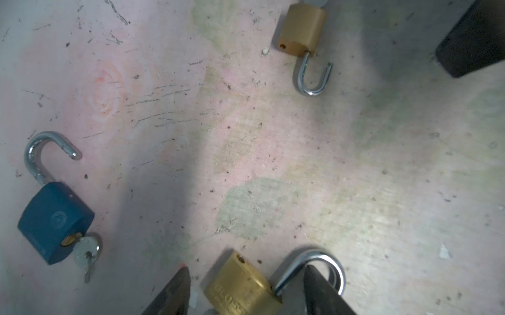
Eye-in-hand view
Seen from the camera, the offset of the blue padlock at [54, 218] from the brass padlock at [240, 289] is 11.9 centimeters to the left, 3.1 centimeters up and 1.8 centimeters forward.
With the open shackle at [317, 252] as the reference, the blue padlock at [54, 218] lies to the left in the picture.
